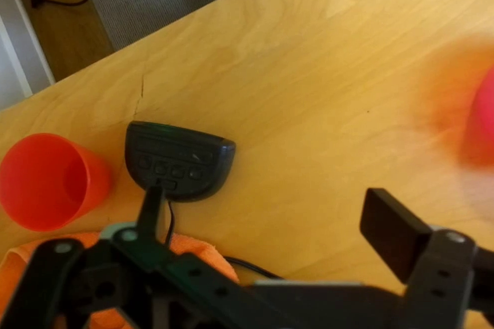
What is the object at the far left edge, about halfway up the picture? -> A red cup
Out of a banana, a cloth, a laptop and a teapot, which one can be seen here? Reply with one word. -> Cloth
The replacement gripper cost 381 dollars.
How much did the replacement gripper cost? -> 381 dollars
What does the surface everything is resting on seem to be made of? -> It seems to be made of light-coloured wood.
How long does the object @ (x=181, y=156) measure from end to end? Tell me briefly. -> Approximately 9.3 cm.
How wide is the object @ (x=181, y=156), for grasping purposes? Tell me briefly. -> Probably around 6.2 cm.
